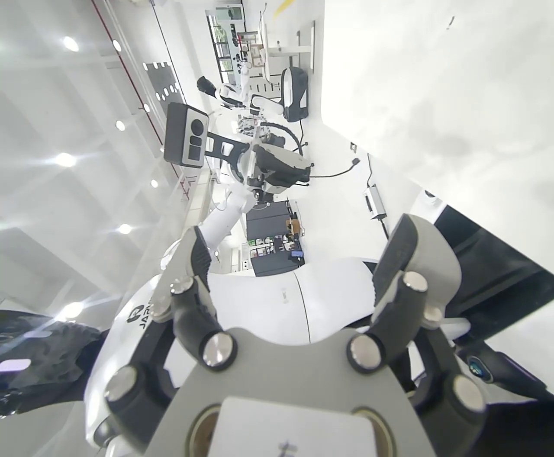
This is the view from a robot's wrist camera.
### Could you check if the surface at (x=74, y=354) is closer to the camera than 0.3m? Return a boolean.
false

### Q: distance between the surface at (x=105, y=30) and the surface at (x=245, y=27)? I need it in metres. Leave out the unit.
3.71

### From the camera, how far is the surface at (x=117, y=394)? I need it in metres. Leave out the unit.
0.06

### Give the depth of the surface at (x=339, y=108) relative to the camera. I need it in metres. Leave out the unit.
0.57

### Say whether the surface at (x=105, y=30) is located less than 2m from the camera that shot this. Return a boolean.
false

### How far does the surface at (x=311, y=191) lie from the point of view of this shot? I need it in metres. Leave out the unit.
3.55

### Judge whether the surface at (x=245, y=35) lies more than 2m away from the camera. Return a boolean.
true

### What's the depth to the surface at (x=245, y=27)? I need it in metres. Leave out the unit.
5.17

